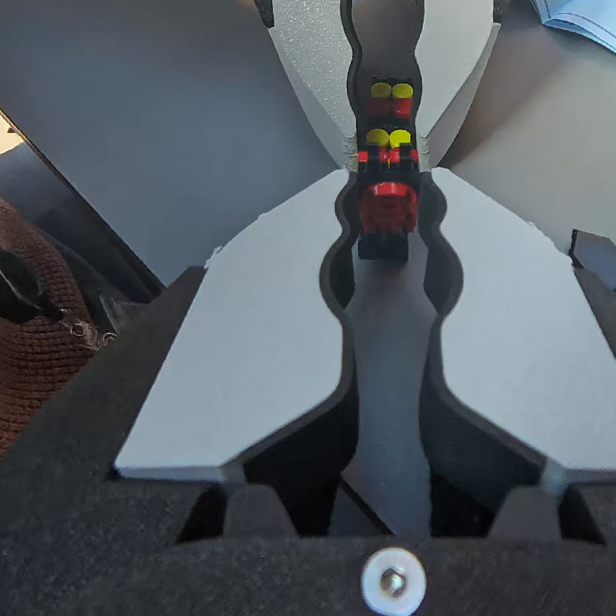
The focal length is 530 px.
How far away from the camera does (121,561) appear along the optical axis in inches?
2.49

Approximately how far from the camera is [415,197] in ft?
0.43

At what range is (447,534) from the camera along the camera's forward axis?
0.436 feet

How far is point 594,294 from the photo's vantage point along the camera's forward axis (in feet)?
0.27

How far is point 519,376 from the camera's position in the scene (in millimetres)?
73

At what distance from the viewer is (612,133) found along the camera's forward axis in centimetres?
17.4

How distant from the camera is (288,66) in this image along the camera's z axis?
0.514 feet
